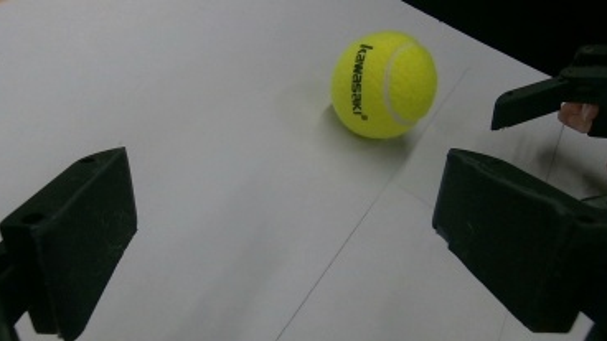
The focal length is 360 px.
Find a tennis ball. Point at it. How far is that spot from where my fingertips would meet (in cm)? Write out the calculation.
Where the fingertips would meet: at (277, 182), depth ~ 10.8 cm
Tennis ball: at (385, 74), depth ~ 20.7 cm
Forward = object depth - fingertip depth = 20.7 - 10.8 = 9.9 cm
Right of the fingertips ~ 6.6 cm
Down from the fingertips ~ -6.7 cm
Distance = sqrt(forward**2 + right**2 + down**2) = sqrt(9.9**2 + 6.6**2 + (-6.7)**2) = 13.7 cm
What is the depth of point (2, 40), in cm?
24.2
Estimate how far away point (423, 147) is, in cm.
26.3
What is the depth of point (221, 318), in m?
0.166
